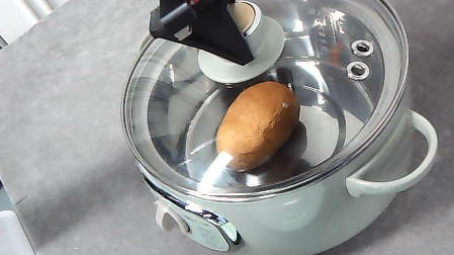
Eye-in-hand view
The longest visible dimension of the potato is 8 centimeters.
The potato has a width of 6 centimeters.
